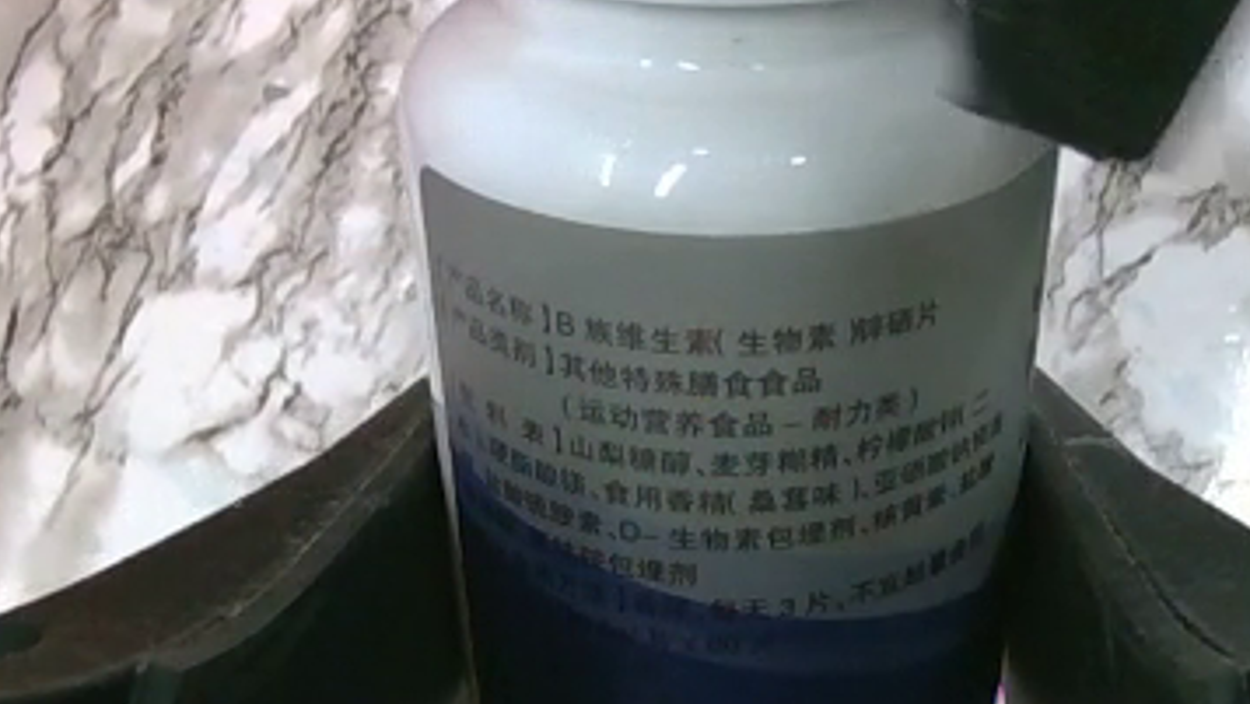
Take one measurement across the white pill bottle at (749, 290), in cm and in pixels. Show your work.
Real span ≈ 4.5 cm
Opposite edges: (428, 290), (1041, 290)
Apparent span = 1041 - 428 = 613 px
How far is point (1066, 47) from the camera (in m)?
0.069
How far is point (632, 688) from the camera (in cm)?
10.1
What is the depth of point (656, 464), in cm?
9.2
